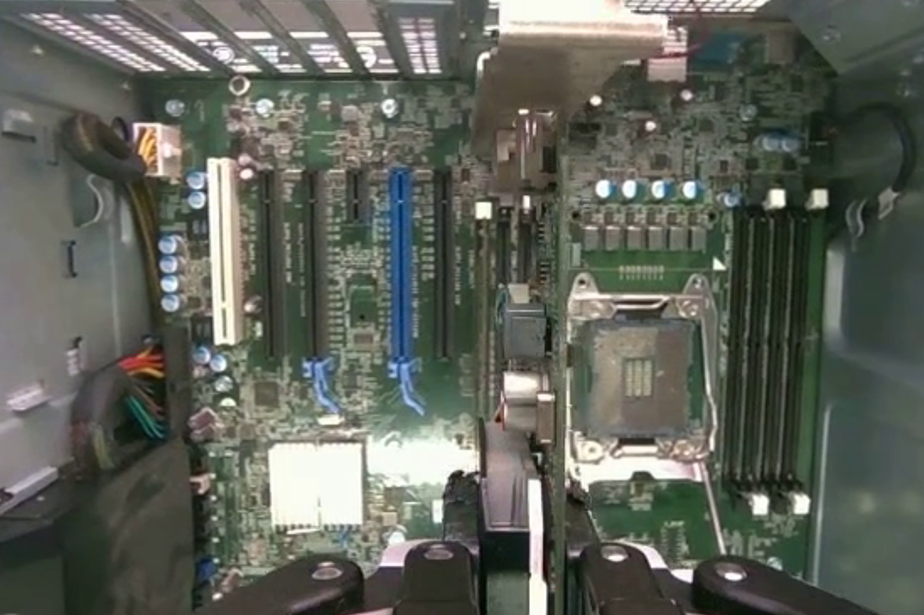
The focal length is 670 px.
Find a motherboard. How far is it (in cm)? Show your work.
Pixel: (349, 263)
Endpoints: (191, 331), (818, 304)
Span in pixels = √((818 − 191)² + (331 − 304)²) = 628 px
True span ≈ 30.5 cm
Distance = focal length × true span / span in pixels = 670 × 30.5 / 628 = 32.5 cm
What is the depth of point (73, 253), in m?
0.26
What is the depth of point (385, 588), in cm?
10.3
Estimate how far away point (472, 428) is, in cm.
32.6
